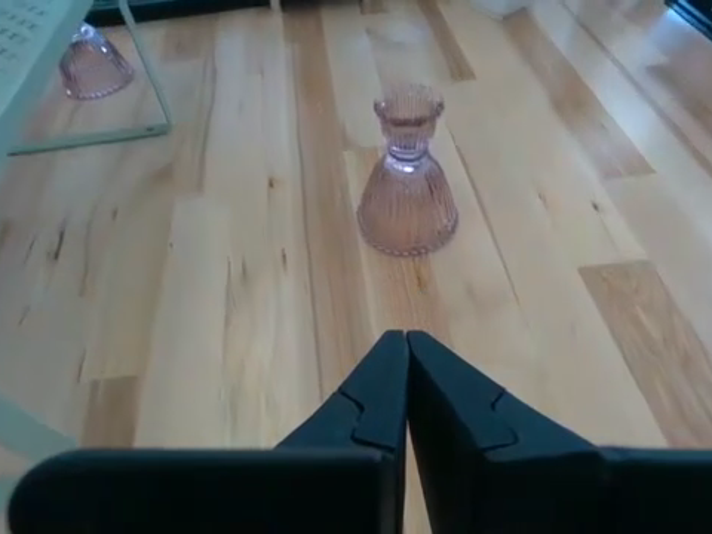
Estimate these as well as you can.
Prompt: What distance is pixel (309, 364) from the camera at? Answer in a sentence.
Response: Along the camera's viewing axis, pixel (309, 364) is 276 mm out.

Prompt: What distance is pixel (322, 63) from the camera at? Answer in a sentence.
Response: Along the camera's viewing axis, pixel (322, 63) is 493 mm out.

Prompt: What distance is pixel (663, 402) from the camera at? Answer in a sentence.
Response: Along the camera's viewing axis, pixel (663, 402) is 245 mm out.

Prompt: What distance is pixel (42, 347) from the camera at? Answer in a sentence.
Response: Along the camera's viewing axis, pixel (42, 347) is 296 mm out.

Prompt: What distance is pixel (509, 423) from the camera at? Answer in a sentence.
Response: Along the camera's viewing axis, pixel (509, 423) is 64 mm out.

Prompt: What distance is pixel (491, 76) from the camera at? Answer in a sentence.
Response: Along the camera's viewing axis, pixel (491, 76) is 454 mm out.

